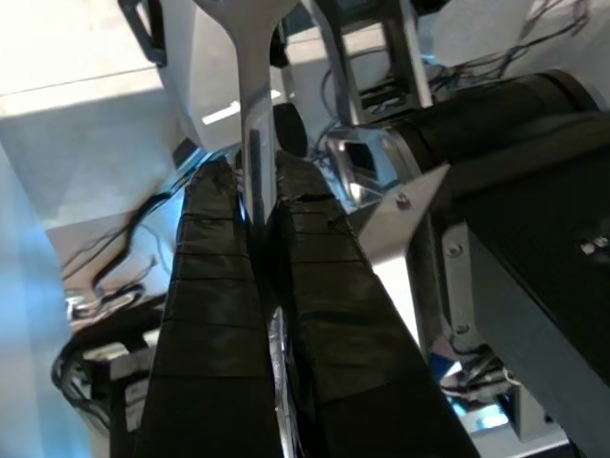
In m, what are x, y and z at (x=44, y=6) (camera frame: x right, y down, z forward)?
(-0.409, -0.351, 0.881)

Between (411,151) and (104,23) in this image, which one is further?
(104,23)

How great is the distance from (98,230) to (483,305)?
1.292 meters

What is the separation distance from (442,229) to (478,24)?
1.769 ft

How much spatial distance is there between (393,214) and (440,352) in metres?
0.142

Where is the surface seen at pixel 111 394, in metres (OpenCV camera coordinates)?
(-0.143, 0.122, 0.429)

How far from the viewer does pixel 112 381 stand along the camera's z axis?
430 mm

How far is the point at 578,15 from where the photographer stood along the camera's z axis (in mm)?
1330

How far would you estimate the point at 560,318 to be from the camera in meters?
0.356

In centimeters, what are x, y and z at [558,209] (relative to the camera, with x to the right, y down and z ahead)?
(15.8, -1.3, 41.2)

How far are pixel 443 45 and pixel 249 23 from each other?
82.8 centimetres

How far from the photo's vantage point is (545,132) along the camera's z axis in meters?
0.465

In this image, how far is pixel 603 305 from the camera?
0.356m

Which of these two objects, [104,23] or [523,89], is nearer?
[523,89]

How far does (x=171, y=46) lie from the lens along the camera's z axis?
73.9cm

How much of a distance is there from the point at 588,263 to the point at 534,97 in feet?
0.592

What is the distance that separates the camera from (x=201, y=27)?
0.711 metres

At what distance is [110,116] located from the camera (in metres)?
1.164

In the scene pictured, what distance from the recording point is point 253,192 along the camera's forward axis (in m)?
0.113

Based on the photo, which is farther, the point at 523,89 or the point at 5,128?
the point at 5,128

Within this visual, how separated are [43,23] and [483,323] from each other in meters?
0.812
